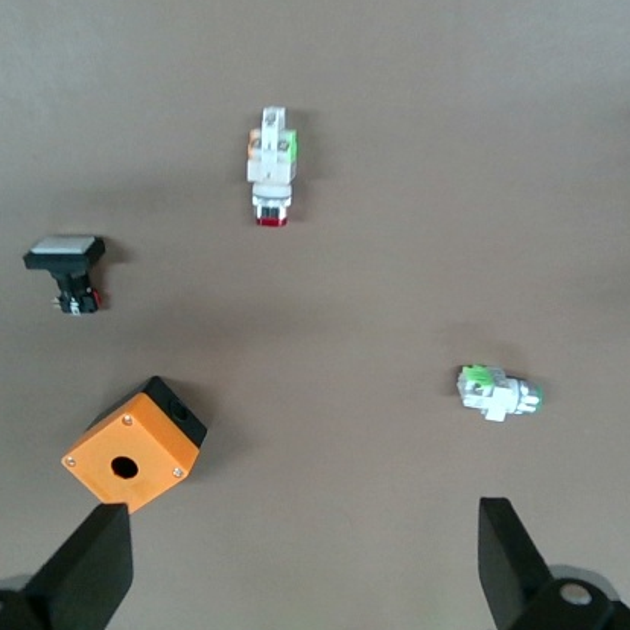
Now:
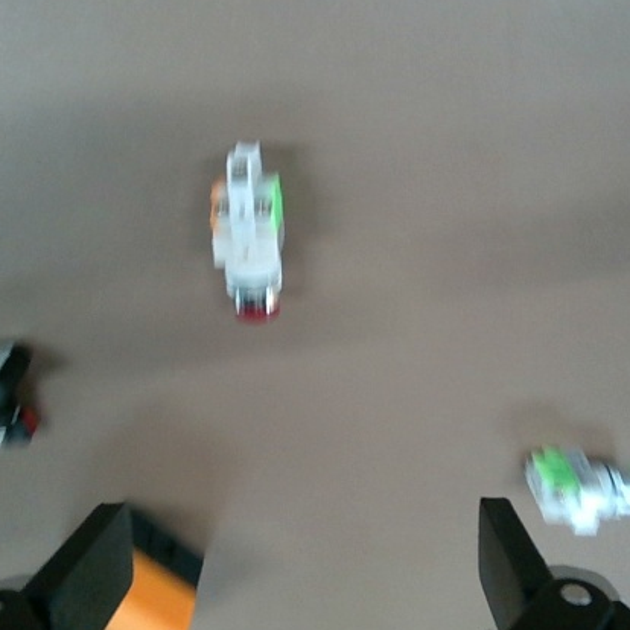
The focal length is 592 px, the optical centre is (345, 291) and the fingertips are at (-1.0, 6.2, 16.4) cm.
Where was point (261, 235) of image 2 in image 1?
[280, 161]
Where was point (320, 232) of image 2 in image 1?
[320, 173]
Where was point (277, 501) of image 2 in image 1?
[269, 385]
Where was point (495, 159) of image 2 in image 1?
[444, 134]
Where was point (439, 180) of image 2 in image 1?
[405, 145]
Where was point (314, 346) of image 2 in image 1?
[309, 256]
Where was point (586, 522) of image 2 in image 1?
[495, 410]
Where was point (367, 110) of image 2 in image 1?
[359, 93]
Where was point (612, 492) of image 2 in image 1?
[517, 393]
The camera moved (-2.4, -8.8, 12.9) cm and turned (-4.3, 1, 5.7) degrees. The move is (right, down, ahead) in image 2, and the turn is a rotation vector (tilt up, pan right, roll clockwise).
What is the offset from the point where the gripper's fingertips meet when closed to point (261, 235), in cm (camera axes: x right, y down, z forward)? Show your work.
In image 1: (280, 161)
Lens distortion: small
Corrected for the turn = (280, 161) rotated by (4.3, -1, -5.7) degrees = (253, 121)
Shift in y = 121 − 235 = -114 px
Pixels from centre = 121 − 291 = -170 px
Depth = (focal length × move down − pixels from centre × move ahead) / shift = (592 × (-8.8) − (-170) × 12.9) / (-114) = (-5209.6 − (-2193)) / (-114) = -3016.6 / (-114) = 26.5 cm
Right of the camera = (x − centre x) × depth / focal length = (261 − 345) × 26.5 / 592 = -3.8 cm
Down from the camera = (y − centre y) × depth / focal length = (235 − 291) × 26.5 / 592 = -2.5 cm
Offset = (right, down, depth) − fingertips = (-3.8, -2.5, 26.5) − (-1.0, 6.2, 16.4) = (-2.8, -8.7, 10.1) cm
Would the fingertips close on that exact spot? no
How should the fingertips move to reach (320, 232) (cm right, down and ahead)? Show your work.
In image 1: (320, 173)
Lens distortion: small
Corrected for the turn = (320, 173) rotated by (4.3, -1, -5.7) degrees = (295, 130)
Shift in y = 130 − 232 = -102 px
Pixels from centre = 130 − 291 = -161 px
Depth = (focal length × move down − pixels from centre × move ahead) / shift = (592 × (-8.8) − (-161) × 12.9) / (-102) = (-5209.6 − (-2076.9)) / (-102) = -3132.7 / (-102) = 30.7 cm
Right of the camera = (x − centre x) × depth / focal length = (320 − 345) × 30.7 / 592 = -1.3 cm
Down from the camera = (y − centre y) × depth / focal length = (232 − 291) × 30.7 / 592 = -3.1 cm
Offset = (right, down, depth) − fingertips = (-1.3, -3.1, 30.7) − (-1.0, 6.2, 16.4) = (-0.3, -9.3, 14.3) cm
Would the fingertips close on that exact spot? no
